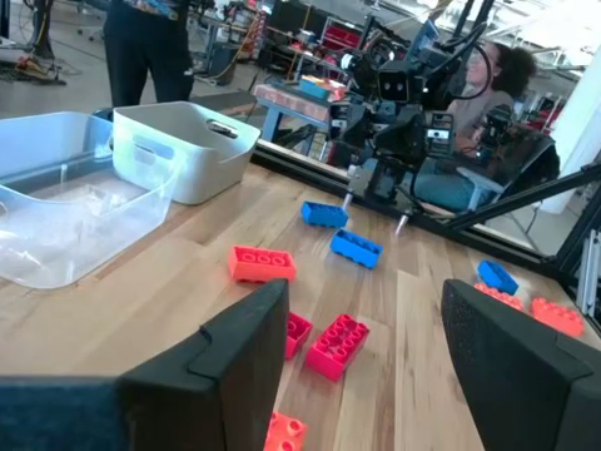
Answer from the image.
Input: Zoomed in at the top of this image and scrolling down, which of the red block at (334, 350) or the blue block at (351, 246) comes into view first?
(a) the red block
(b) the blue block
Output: (b) the blue block
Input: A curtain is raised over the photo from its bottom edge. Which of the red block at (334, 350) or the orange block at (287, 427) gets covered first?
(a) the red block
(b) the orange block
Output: (b) the orange block
